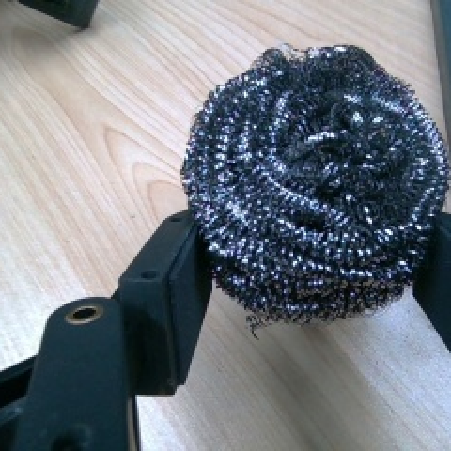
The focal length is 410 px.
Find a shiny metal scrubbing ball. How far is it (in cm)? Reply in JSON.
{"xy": [316, 173], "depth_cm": 8.5}
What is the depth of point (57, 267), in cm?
15.9
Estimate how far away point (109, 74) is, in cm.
22.8
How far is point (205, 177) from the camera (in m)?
0.088
